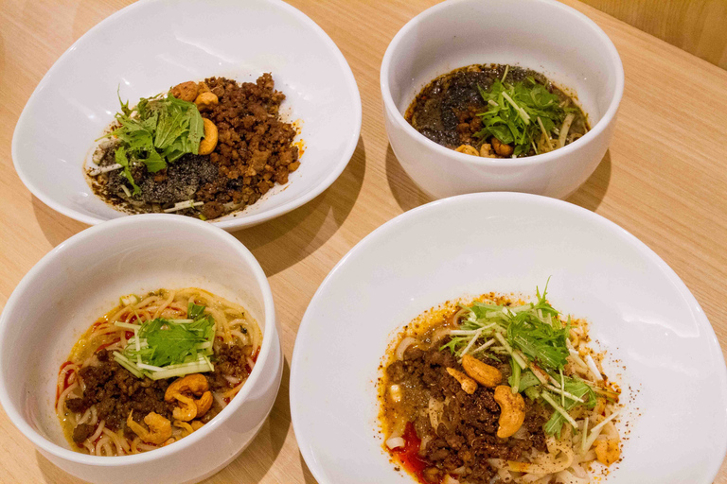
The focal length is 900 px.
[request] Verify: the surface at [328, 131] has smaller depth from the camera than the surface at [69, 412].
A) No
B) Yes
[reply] A)
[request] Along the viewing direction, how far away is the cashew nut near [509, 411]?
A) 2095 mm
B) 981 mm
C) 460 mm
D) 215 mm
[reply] C)
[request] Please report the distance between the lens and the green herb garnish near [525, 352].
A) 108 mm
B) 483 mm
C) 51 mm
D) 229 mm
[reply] B)
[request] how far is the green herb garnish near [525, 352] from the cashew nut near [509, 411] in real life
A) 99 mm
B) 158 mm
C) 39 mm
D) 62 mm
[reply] C)
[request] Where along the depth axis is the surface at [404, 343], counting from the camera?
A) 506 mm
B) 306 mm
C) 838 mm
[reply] A)
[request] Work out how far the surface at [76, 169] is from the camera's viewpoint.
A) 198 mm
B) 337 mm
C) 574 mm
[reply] C)
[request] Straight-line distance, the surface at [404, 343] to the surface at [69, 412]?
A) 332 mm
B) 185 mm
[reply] B)
